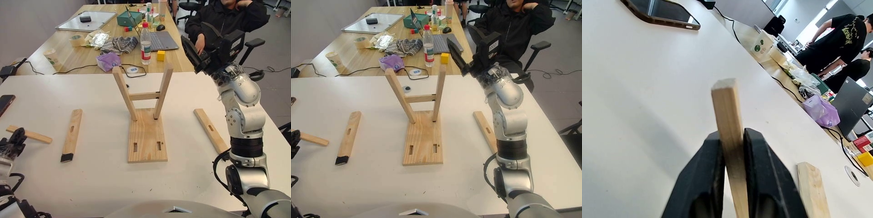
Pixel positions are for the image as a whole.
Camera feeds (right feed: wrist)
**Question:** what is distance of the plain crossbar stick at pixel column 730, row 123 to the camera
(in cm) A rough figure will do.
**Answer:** Somewhere near 7 centimeters.

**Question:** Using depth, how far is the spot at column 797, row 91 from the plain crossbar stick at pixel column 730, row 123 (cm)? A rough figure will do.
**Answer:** Around 73 centimeters, point to point.

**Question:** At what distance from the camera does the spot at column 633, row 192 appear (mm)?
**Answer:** Estimated at 101 millimeters.

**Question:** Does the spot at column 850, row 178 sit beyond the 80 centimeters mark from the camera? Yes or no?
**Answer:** no

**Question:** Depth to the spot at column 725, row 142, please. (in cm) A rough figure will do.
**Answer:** The depth is 8 centimeters.

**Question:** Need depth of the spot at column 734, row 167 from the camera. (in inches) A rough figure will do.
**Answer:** 3 inches, roughly.

